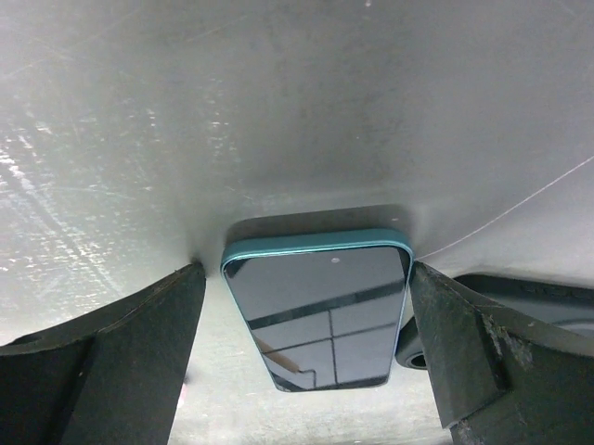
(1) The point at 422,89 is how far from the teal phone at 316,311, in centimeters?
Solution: 10.2
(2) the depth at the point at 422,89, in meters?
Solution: 0.097
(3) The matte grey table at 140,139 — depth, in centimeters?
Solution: 10.5
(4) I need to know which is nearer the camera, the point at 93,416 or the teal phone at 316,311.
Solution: point at 93,416
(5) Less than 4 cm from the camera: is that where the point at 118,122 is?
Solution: nope
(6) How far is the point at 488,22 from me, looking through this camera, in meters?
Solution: 0.085
